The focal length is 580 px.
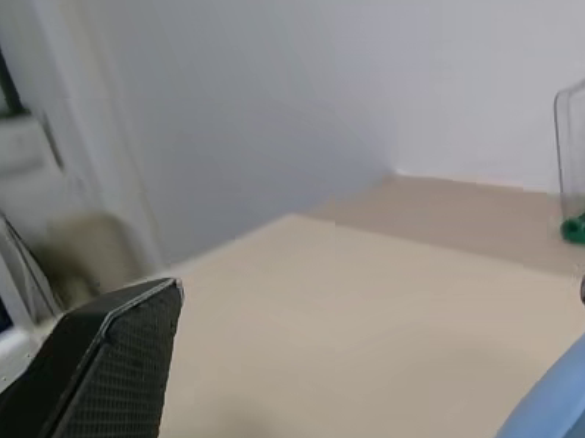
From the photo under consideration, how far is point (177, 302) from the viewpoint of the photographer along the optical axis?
10.2 cm

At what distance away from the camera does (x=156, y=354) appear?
0.286ft

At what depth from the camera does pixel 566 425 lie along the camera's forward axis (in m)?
0.10

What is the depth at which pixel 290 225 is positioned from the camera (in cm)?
81.1

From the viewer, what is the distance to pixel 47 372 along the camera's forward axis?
6.6cm

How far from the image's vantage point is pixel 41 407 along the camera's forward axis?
2.40 inches

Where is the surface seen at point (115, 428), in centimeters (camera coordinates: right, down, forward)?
(-2.2, 2.6, 7.0)

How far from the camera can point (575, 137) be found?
65.2cm

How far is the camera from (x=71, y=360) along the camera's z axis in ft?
0.22

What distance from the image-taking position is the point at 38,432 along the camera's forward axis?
0.06 meters
